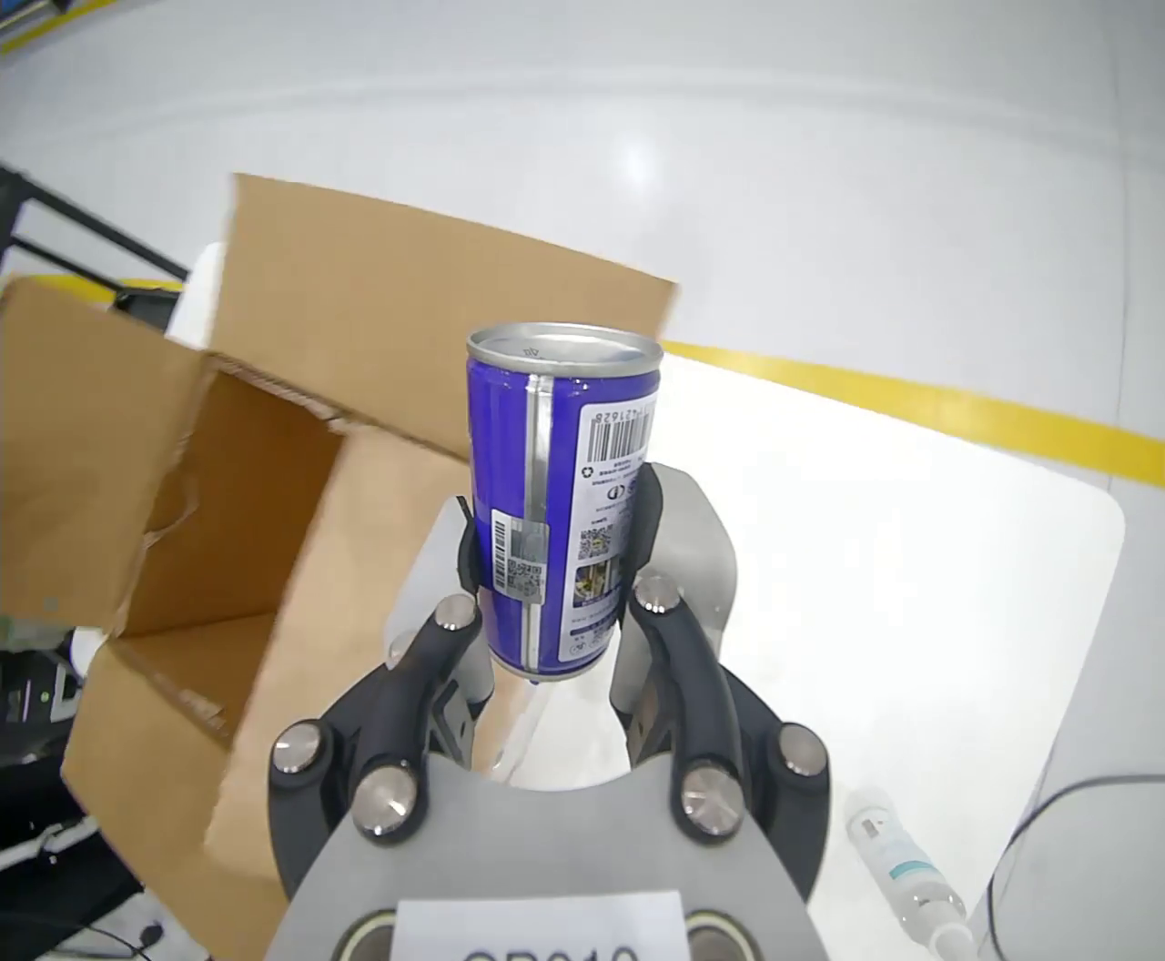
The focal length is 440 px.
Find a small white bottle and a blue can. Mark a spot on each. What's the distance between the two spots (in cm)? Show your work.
Small white bottle: pixel (928, 909), depth: about 22.9 cm
Blue can: pixel (560, 399), depth: about 8.6 cm
Difference across the image: about 33.8 cm
Depth difference = 22.9 - 8.6 = 14.3 cm
Total distance = sqrt(difference across the image^2 + depth difference^2) = sqrt(33.8^2 + 14.3^2) = 36.7 cm
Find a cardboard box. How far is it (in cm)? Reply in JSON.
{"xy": [164, 485], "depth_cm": 31.4}
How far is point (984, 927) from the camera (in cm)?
73.6
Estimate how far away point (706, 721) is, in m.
0.066
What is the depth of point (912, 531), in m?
0.338
